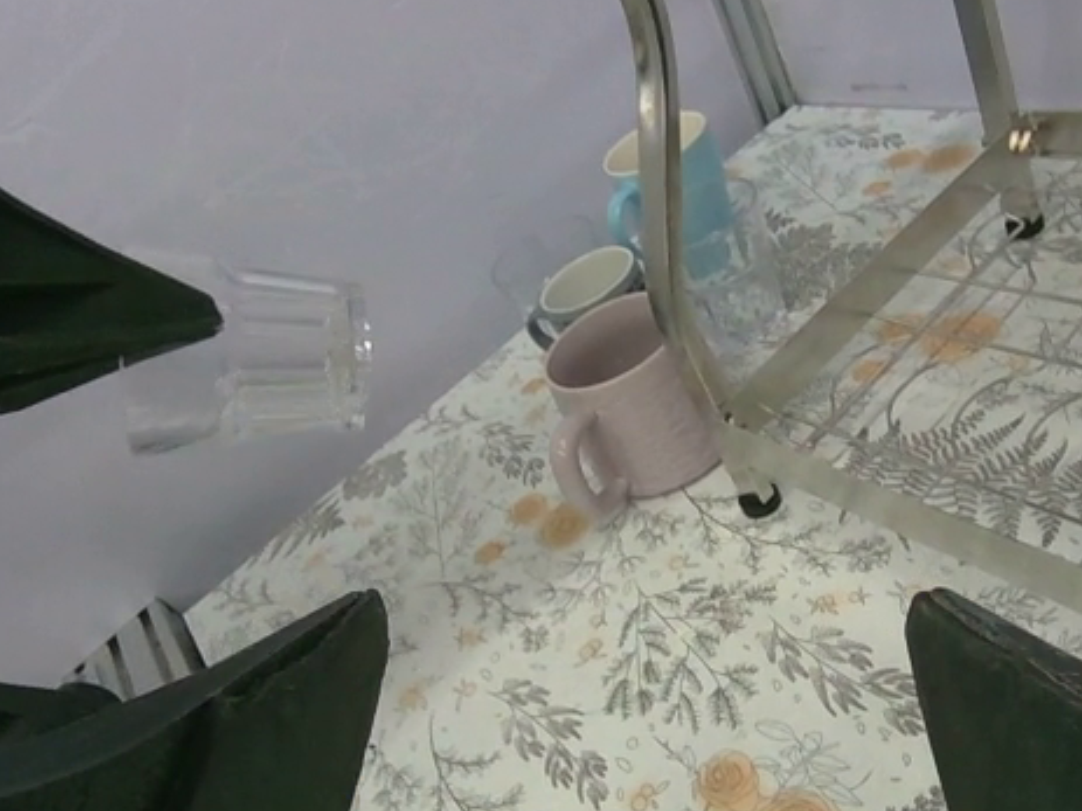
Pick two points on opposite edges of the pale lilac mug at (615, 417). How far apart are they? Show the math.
True size ≈ 11.9 cm
Edge pixels: (571, 324), (653, 497)
Apparent size = √((653 - 571)² + (497 - 324)²) = 191 px
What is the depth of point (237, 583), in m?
0.70
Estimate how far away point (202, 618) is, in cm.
68.4
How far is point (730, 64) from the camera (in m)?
0.88
